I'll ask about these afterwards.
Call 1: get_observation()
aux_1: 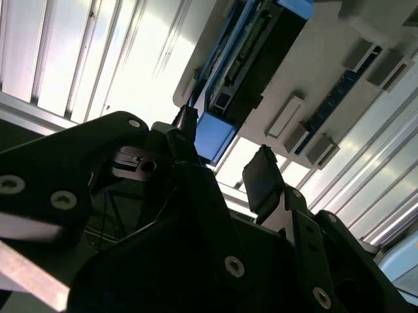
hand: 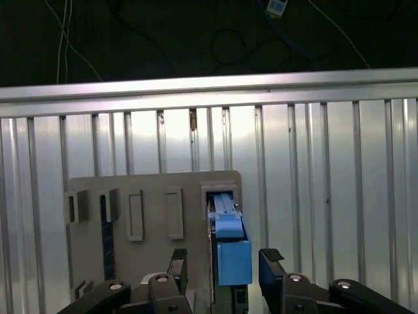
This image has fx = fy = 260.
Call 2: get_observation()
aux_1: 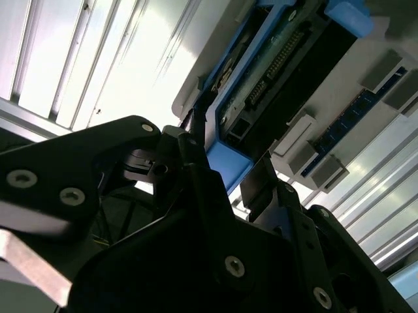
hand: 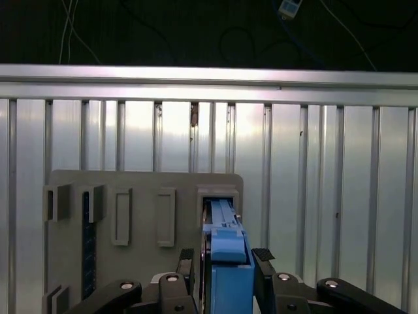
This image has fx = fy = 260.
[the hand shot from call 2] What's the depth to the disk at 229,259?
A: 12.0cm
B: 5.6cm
A
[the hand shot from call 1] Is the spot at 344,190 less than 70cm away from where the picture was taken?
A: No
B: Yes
B
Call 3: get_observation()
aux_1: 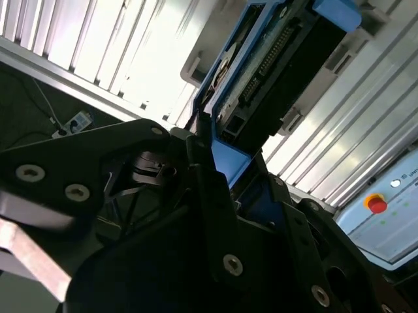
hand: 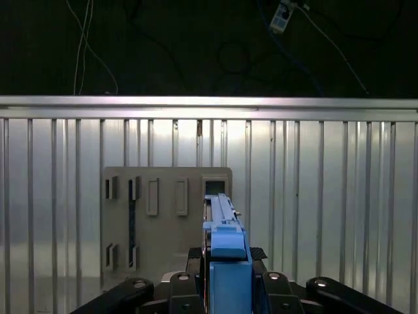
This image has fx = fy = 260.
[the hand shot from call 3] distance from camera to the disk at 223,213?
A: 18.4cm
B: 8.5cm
A
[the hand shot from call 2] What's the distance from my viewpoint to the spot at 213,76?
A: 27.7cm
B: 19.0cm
A
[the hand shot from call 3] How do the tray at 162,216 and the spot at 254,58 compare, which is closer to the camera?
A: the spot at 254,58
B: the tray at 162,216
B
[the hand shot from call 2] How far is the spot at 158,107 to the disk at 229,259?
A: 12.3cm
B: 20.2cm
B
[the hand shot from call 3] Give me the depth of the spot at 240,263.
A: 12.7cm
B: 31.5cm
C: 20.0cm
A
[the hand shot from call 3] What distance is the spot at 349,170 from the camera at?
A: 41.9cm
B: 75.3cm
A
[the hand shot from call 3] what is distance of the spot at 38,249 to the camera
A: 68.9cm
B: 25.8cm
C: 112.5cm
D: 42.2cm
D
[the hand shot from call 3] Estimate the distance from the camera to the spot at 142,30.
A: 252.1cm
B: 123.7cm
B
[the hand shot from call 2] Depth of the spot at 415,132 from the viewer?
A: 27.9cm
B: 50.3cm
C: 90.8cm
A
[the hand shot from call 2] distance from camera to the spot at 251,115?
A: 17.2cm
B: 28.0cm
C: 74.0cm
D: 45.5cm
B
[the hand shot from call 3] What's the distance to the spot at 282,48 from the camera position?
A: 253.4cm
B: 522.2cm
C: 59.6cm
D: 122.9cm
D
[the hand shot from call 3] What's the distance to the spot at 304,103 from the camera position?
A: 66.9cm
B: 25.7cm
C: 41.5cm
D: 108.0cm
C
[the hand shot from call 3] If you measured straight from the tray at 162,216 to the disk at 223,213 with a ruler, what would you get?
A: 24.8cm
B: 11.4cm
A
